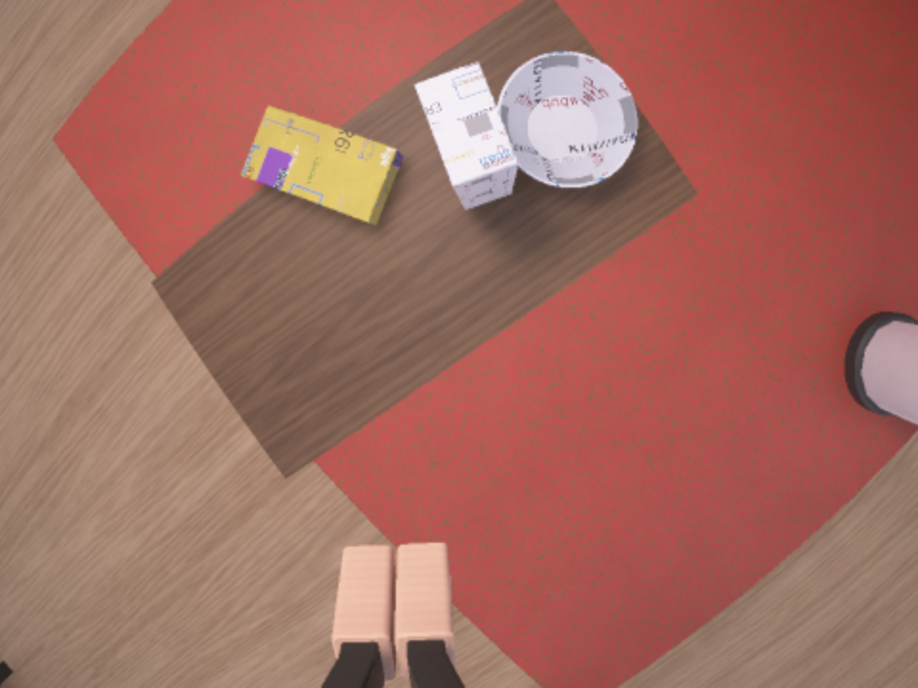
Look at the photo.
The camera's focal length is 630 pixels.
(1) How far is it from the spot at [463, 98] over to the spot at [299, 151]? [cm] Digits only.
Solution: 17.4
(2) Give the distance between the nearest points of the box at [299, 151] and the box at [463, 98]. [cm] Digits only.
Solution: 3.1
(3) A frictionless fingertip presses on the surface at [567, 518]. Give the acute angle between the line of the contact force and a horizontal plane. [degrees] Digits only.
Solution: 90
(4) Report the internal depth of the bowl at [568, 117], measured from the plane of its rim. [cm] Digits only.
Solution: 3.8
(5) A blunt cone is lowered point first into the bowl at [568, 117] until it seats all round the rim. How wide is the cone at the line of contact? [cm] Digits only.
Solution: 9.7
